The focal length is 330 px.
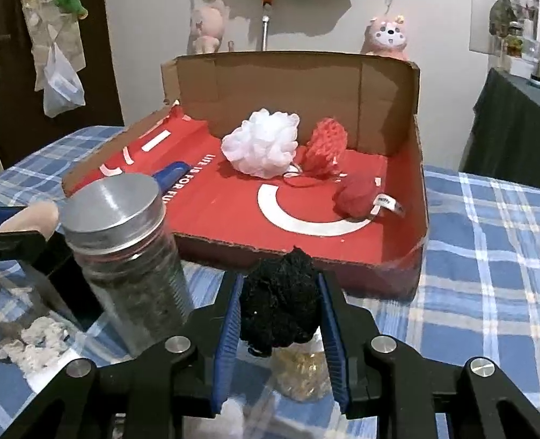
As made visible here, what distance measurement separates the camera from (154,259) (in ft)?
0.52

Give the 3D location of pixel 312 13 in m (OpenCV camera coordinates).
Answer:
(0.166, -0.806, 1.114)

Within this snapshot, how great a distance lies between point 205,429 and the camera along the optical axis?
15.9 cm

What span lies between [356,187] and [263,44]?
1070 millimetres

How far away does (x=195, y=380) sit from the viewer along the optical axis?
0.233 feet

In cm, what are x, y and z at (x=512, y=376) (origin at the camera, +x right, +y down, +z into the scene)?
(17.0, 11.7, 16.9)

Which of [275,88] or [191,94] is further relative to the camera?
[191,94]

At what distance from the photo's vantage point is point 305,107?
0.44m

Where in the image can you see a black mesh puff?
[278,302]

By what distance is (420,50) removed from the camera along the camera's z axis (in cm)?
105.8

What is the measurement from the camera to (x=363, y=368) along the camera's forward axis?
0.238ft

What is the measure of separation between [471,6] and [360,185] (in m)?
1.14

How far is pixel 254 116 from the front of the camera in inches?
15.33

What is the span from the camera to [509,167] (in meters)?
0.79

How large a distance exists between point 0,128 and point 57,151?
2.831ft

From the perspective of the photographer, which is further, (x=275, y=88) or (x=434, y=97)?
(x=434, y=97)

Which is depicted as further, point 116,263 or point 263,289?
point 116,263

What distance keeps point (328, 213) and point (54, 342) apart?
0.925 feet
